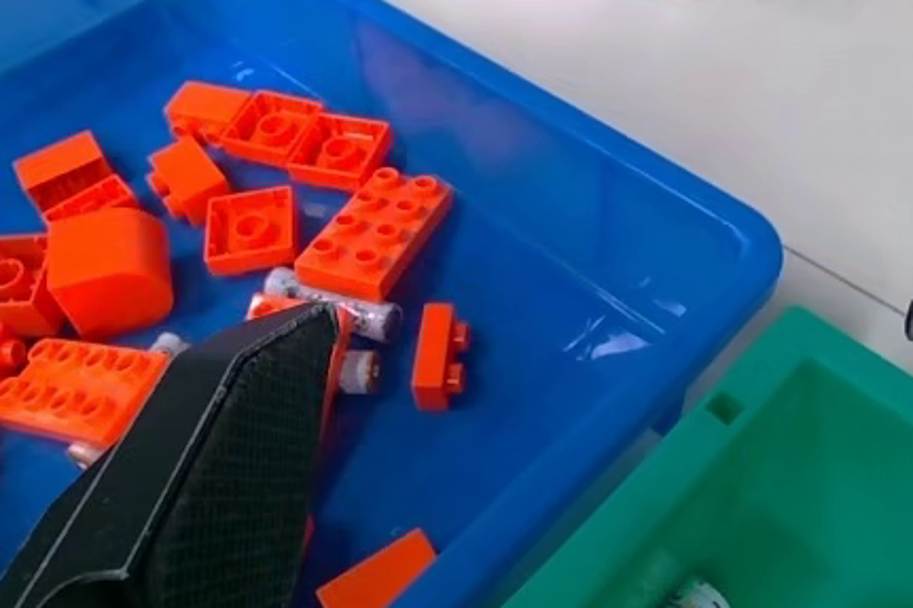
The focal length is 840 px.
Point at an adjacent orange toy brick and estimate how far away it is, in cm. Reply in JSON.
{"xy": [388, 221], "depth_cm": 28.9}
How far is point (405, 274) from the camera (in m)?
0.294
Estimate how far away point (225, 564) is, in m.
0.067
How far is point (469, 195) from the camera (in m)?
0.304
